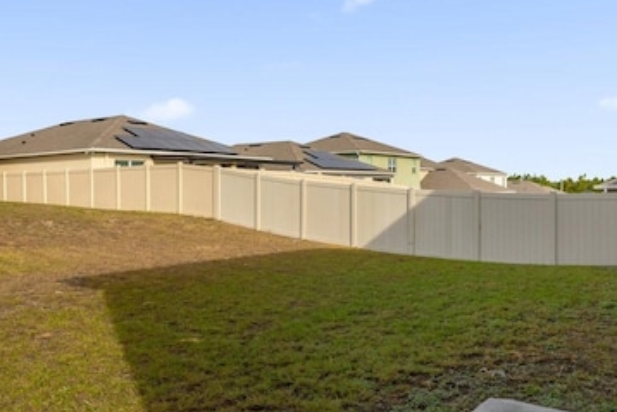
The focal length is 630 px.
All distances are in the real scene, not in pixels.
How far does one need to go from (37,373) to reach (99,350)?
764 millimetres

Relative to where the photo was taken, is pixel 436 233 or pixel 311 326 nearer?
pixel 311 326

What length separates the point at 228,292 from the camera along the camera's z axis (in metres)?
9.00

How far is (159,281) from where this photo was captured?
32.7 ft

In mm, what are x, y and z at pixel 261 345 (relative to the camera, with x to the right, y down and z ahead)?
(-437, 1304, 5868)

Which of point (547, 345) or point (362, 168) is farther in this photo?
point (362, 168)

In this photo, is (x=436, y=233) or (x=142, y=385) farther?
(x=436, y=233)

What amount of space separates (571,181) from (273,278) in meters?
33.3

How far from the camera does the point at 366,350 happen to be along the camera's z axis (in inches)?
219

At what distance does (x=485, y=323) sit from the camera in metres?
6.64

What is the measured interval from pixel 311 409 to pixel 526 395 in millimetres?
1482

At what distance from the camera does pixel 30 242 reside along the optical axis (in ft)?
45.5

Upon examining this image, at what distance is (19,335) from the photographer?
624cm

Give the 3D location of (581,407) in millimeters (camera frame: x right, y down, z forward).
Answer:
(1762, 1299, 3982)

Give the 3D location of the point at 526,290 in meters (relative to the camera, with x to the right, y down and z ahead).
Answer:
(3.12, 1.21, 8.84)

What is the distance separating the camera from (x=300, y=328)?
658 cm

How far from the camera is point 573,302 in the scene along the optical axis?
25.5 ft

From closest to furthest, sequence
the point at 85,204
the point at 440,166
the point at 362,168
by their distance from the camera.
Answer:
the point at 85,204 → the point at 362,168 → the point at 440,166

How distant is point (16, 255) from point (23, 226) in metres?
3.59

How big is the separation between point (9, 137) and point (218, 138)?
1056cm

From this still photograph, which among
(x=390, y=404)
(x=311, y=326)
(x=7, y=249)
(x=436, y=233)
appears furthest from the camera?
(x=436, y=233)

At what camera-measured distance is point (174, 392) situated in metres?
4.57

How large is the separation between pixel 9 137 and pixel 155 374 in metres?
31.4
